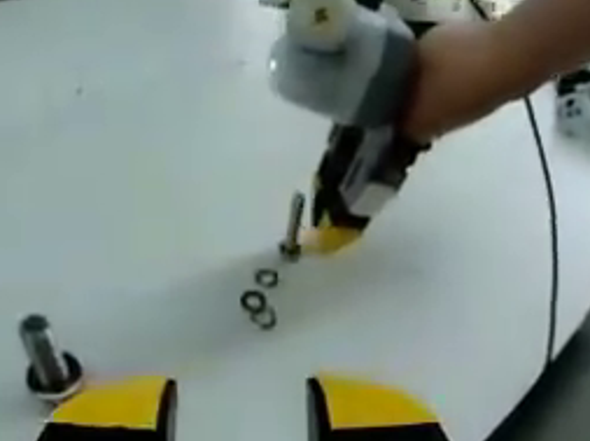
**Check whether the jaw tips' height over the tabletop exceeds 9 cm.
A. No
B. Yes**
B

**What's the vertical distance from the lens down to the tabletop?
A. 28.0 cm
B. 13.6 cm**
A

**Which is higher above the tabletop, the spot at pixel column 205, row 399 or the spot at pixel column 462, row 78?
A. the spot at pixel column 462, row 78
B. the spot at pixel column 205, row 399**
A

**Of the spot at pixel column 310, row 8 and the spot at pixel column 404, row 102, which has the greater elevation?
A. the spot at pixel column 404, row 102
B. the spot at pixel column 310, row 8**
B

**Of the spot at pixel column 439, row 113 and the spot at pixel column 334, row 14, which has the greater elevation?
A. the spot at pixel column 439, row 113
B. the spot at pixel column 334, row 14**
B

